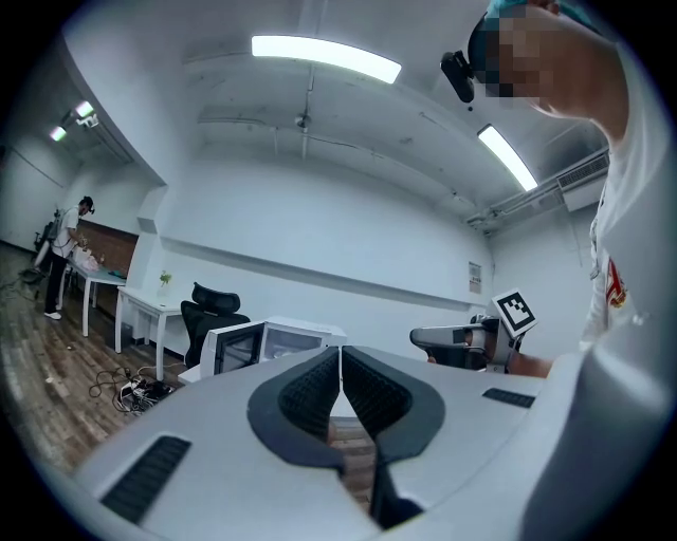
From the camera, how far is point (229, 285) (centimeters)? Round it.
That's 170 centimeters.
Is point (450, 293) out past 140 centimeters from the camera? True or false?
True
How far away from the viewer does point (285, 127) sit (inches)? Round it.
61 inches.
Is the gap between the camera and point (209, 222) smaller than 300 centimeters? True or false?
True
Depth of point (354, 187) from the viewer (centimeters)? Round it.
It's 213 centimeters away.
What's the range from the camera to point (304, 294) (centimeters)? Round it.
About 187 centimeters from the camera.
